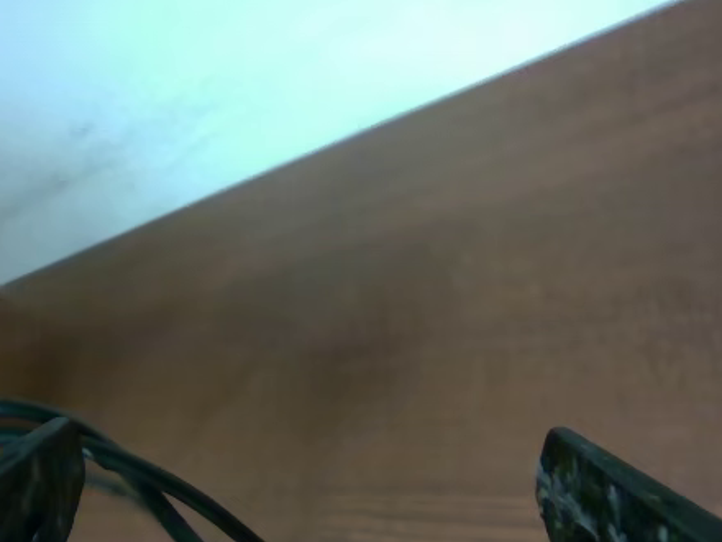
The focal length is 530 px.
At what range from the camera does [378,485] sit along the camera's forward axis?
41.4 centimetres

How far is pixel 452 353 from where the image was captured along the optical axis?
432mm

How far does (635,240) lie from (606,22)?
221 mm

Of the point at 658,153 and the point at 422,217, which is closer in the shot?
the point at 658,153

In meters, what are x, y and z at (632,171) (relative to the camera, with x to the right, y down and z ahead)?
(0.207, -0.076, 0.425)

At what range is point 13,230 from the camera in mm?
789

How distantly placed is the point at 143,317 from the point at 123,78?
0.30 m

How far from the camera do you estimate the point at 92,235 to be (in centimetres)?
80.1

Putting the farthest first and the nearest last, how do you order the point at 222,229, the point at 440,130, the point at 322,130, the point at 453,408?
the point at 222,229 → the point at 322,130 → the point at 440,130 → the point at 453,408

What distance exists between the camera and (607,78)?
1.556 ft

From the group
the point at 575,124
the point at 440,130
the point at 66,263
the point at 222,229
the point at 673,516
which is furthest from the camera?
the point at 66,263

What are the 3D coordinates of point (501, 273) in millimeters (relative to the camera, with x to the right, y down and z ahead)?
(112, 2, 442)

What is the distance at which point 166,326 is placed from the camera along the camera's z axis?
0.64m

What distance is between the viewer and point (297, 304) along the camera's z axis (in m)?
0.54

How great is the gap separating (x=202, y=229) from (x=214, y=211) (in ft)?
0.09

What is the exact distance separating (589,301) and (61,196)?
67.7 centimetres

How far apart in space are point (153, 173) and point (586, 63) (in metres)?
0.51

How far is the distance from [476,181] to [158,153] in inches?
15.33

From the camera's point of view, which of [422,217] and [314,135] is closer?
[422,217]

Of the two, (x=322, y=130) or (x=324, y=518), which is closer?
(x=324, y=518)

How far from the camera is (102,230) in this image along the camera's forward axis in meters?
0.79

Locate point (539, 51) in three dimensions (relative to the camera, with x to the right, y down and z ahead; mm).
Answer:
(168, -208, 518)

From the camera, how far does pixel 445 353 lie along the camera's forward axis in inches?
17.14
